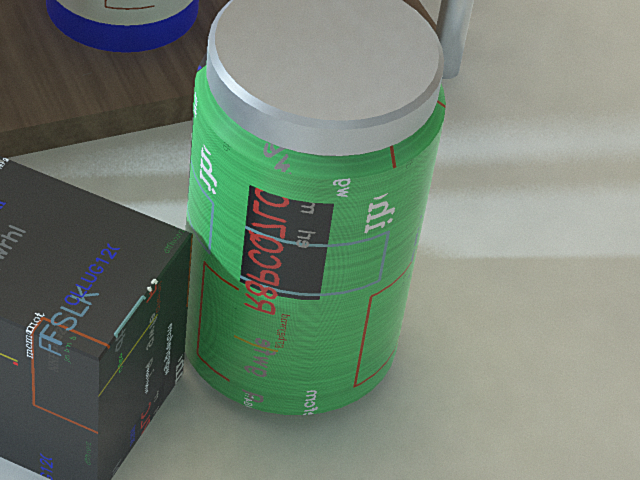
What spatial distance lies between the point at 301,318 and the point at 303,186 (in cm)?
6.2

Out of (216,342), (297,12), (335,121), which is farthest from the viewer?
(216,342)

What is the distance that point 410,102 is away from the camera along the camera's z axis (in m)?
0.539

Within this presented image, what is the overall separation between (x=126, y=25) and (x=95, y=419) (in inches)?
8.75

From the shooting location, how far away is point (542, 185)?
73.2 centimetres

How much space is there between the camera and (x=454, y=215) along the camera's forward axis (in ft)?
2.341

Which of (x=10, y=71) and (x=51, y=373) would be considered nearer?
(x=51, y=373)

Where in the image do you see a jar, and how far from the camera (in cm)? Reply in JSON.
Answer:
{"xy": [308, 196], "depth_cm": 54.5}

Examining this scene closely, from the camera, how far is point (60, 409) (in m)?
0.570

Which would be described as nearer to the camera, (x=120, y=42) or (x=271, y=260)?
(x=271, y=260)

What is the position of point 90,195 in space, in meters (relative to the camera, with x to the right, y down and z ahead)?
(-0.079, -0.015, 0.593)

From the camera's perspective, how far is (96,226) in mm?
583

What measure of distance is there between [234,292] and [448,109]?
20.6 centimetres

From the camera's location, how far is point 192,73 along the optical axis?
73.6 cm

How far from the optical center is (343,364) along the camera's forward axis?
611 millimetres

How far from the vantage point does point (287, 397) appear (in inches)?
24.32

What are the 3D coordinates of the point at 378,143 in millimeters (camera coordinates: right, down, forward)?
(18, -30, 539)

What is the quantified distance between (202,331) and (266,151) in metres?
0.100
